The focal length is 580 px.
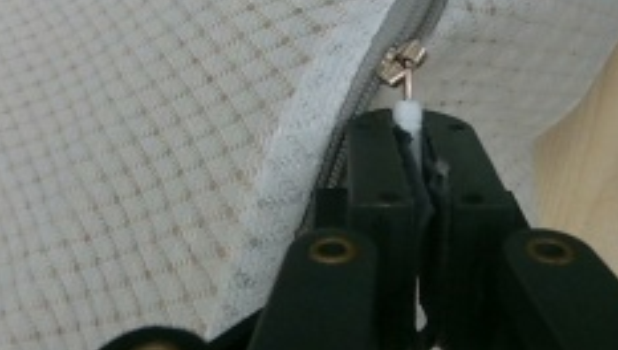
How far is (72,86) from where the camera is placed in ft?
0.616

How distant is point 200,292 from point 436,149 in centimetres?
7.1

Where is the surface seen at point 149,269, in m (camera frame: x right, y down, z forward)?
(-0.040, 0.024, 0.153)

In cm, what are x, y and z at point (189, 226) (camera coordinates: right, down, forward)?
(-2.8, 1.2, 14.4)

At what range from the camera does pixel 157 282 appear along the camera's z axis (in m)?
0.150

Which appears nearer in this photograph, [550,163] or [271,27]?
[271,27]

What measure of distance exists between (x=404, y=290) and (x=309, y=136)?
49 millimetres

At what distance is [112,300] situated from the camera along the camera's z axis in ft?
0.530

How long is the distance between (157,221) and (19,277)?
0.052 metres

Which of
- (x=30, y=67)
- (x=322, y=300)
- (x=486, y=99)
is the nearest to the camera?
(x=322, y=300)

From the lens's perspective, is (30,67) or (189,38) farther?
(30,67)

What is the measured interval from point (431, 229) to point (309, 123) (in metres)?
0.044

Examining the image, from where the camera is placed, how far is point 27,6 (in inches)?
8.01

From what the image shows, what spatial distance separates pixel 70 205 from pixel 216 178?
2.44 inches

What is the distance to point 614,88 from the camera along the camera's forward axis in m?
0.206

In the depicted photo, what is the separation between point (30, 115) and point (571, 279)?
17.6 cm

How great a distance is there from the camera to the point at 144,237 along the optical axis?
16.0 centimetres

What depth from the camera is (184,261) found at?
0.471 feet

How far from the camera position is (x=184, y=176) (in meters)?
0.149

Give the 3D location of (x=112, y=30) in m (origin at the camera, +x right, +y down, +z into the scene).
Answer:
(-0.062, -0.046, 0.186)

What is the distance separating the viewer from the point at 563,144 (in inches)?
7.81

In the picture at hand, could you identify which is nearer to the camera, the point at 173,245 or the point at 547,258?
the point at 547,258

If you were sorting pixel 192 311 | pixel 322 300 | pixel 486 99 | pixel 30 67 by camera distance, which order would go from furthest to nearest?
1. pixel 30 67
2. pixel 486 99
3. pixel 192 311
4. pixel 322 300
